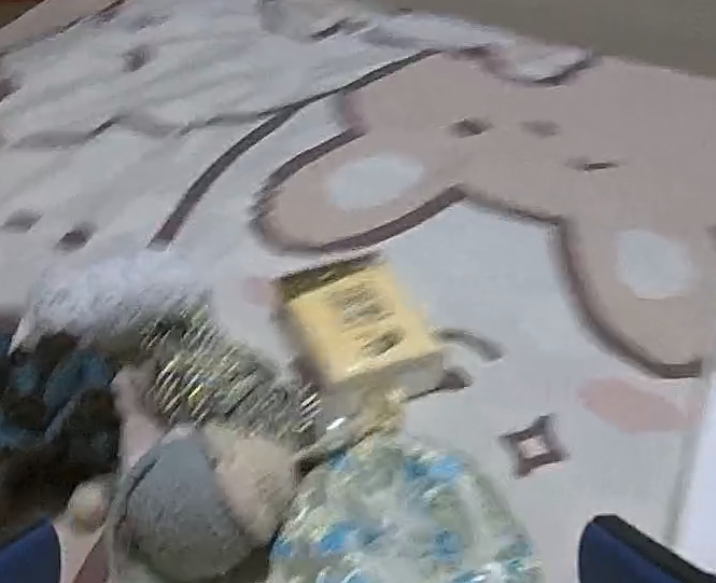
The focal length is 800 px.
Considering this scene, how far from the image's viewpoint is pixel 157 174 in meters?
0.478

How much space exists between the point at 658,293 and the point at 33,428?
307 millimetres

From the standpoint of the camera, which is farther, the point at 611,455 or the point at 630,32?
the point at 630,32

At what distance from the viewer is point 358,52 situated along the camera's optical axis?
0.628 meters

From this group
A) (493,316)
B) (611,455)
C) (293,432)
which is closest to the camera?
(293,432)

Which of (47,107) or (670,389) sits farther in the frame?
(47,107)

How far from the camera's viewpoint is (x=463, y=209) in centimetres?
45.6

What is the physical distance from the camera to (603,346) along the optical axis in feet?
1.211

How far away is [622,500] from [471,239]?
0.180m

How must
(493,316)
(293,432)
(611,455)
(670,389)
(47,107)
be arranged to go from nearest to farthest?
(293,432)
(611,455)
(670,389)
(493,316)
(47,107)

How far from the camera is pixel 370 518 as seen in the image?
10.18 inches

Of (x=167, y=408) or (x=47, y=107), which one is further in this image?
(x=47, y=107)

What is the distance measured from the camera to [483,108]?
1.831ft

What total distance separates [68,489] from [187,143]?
28.0 centimetres

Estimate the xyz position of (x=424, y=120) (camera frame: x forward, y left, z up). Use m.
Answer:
(0.541, -0.046, 0.118)

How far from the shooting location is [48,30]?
66.8cm

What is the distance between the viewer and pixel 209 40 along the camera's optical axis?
25.41 inches

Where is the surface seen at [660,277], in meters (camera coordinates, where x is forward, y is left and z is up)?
(0.410, -0.163, 0.008)

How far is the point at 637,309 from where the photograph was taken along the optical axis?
388 millimetres

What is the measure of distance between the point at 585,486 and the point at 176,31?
0.527 meters

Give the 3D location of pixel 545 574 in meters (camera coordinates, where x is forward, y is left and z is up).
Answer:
(0.271, -0.069, -0.102)

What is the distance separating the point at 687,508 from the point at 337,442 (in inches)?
5.53

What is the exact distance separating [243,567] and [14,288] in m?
0.205
